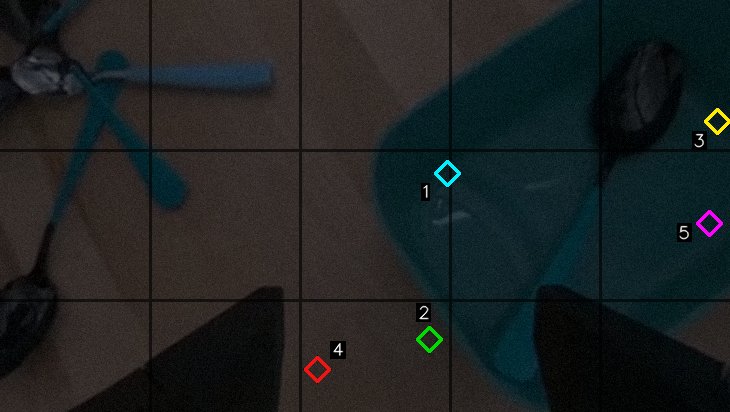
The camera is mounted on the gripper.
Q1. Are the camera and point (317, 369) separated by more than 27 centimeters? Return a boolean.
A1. true

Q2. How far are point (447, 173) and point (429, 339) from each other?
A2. about 8.9 centimeters

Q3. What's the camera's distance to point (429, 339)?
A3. about 34.3 centimeters

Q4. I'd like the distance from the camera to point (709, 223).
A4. about 34.4 centimeters

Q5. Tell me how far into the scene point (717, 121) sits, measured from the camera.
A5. about 35.3 centimeters

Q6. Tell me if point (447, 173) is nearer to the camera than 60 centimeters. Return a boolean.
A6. true

